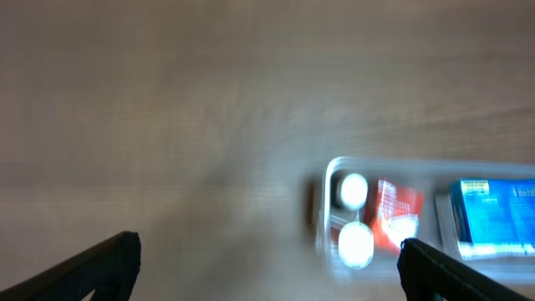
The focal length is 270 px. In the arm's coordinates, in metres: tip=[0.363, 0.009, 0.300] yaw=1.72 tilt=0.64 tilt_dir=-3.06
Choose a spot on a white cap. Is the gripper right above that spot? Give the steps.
White cap: at (355, 238)
Where the gripper would land: (256, 213)
Offset right in the picture: about 0.094 m
Offset up in the picture: about -0.018 m
Picture right, in the arm's axes = (cos(yaw), sin(yaw)) = (cos(1.72), sin(1.72)) = (-0.149, 0.989)
Picture up, in the arm's axes = (-sin(yaw), cos(yaw)) = (-0.989, -0.149)
Move = offset right * picture right + offset up * picture up = 0.094 * (-0.149, 0.989) + (-0.018) * (-0.989, -0.149) = (0.004, 0.096) m
New position = tip + move = (0.363, 0.009) + (0.004, 0.096) = (0.367, 0.105) m
Length of the move = sqrt(0.004^2 + 0.096^2) = 0.096 m
Lined up (within 0.02 m)? 0.096 >= 0.02, so no
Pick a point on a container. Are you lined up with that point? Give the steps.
Container: at (428, 176)
Where the gripper would land: (256, 213)
Offset right in the picture: about 0.265 m
Offset up in the picture: about 0.057 m
Picture right, in the arm's axes = (cos(yaw), sin(yaw)) = (cos(1.72), sin(1.72)) = (-0.149, 0.989)
Picture up, in the arm's axes = (-sin(yaw), cos(yaw)) = (-0.989, -0.149)
Move = offset right * picture right + offset up * picture up = 0.265 * (-0.149, 0.989) + 0.057 * (-0.989, -0.149) = (-0.096, 0.254) m
New position = tip + move = (0.363, 0.009) + (-0.096, 0.254) = (0.267, 0.263) m
Length of the move = sqrt((-0.096)^2 + 0.254^2) = 0.272 m
Lined up (within 0.02 m)? 0.272 >= 0.02, so no
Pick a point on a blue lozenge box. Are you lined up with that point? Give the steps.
Blue lozenge box: at (493, 203)
Where the gripper would land: (256, 213)
Offset right in the picture: about 0.304 m
Offset up in the picture: about 0.016 m
Picture right, in the arm's axes = (cos(yaw), sin(yaw)) = (cos(1.72), sin(1.72)) = (-0.149, 0.989)
Picture up, in the arm's axes = (-sin(yaw), cos(yaw)) = (-0.989, -0.149)
Move = offset right * picture right + offset up * picture up = 0.304 * (-0.149, 0.989) + 0.016 * (-0.989, -0.149) = (-0.061, 0.298) m
New position = tip + move = (0.363, 0.009) + (-0.061, 0.298) = (0.302, 0.307) m
Length of the move = sqrt((-0.061)^2 + 0.298^2) = 0.304 m
Lined up (within 0.02 m)? 0.304 >= 0.02, so no
